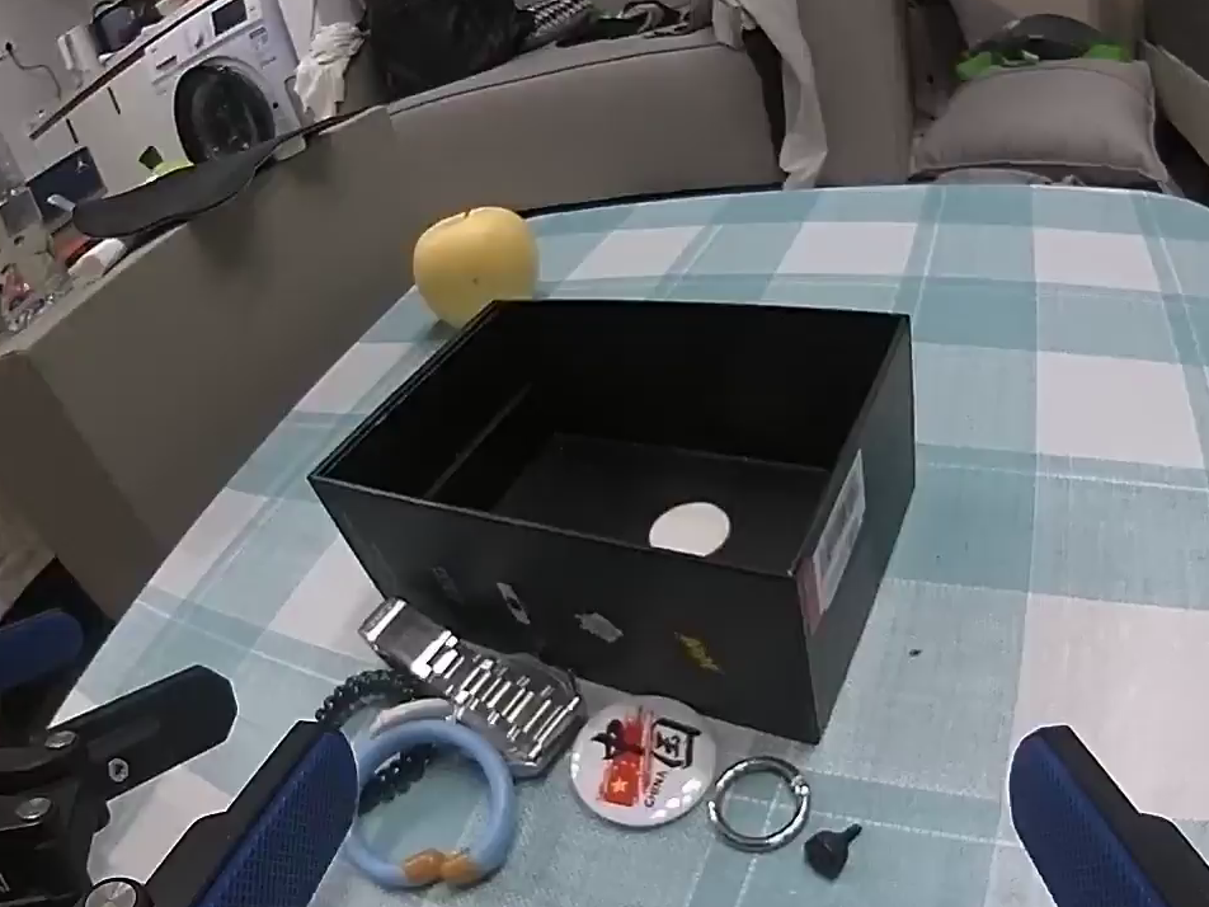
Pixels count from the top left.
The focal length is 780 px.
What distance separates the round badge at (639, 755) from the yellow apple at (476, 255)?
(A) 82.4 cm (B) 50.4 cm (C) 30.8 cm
(C) 30.8 cm
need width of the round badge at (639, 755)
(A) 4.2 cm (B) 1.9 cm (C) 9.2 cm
(A) 4.2 cm
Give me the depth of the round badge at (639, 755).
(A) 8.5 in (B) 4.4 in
(A) 8.5 in
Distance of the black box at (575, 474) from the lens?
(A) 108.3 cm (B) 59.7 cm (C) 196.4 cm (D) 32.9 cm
(D) 32.9 cm
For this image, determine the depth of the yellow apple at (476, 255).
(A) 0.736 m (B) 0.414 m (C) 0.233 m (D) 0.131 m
(B) 0.414 m
